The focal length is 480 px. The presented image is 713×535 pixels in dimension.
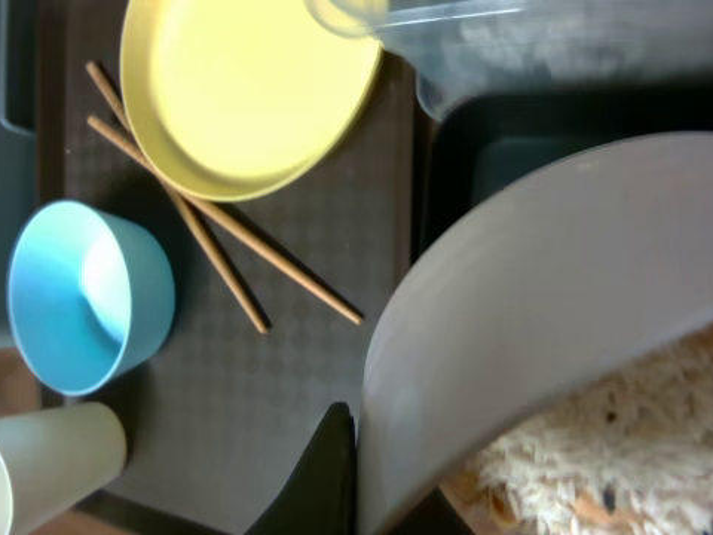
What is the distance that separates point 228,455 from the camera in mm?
300

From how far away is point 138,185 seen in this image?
328 mm

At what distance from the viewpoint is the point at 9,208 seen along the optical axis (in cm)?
35.8

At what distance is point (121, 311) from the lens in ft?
1.109

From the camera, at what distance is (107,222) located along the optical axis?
28.1cm

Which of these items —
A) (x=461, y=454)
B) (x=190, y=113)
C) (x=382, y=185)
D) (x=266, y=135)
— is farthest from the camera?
(x=190, y=113)

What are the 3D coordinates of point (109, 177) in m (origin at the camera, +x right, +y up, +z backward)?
(-0.176, 0.064, -0.342)

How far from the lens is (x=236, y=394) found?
296mm

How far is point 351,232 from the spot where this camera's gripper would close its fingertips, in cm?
17.2

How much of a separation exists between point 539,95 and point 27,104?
0.368 m

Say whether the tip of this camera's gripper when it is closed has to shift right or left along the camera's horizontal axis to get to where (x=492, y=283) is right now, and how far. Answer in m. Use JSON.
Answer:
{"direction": "right", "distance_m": 0.021}

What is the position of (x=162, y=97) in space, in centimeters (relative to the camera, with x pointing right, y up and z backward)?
(-12.6, 11.1, -31.1)

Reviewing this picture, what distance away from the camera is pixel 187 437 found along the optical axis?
316mm

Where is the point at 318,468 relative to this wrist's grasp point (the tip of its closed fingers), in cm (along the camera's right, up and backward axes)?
(-0.6, 0.4, 2.3)

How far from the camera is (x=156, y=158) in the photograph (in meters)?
0.299

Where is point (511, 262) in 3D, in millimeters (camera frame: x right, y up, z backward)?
(24, 1, -73)

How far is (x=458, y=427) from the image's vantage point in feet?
0.204

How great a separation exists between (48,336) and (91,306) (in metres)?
0.034

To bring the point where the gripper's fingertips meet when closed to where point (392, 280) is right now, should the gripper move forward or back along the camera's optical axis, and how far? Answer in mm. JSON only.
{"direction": "forward", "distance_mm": 153}

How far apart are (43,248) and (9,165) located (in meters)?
0.085

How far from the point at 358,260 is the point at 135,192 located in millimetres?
176

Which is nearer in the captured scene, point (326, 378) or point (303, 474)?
point (303, 474)

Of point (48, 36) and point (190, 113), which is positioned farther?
point (48, 36)

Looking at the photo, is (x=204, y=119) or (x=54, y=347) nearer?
(x=204, y=119)

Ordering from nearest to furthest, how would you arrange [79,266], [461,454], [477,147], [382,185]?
[461,454]
[477,147]
[382,185]
[79,266]

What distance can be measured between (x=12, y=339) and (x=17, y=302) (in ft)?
0.253

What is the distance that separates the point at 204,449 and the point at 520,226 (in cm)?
29.1
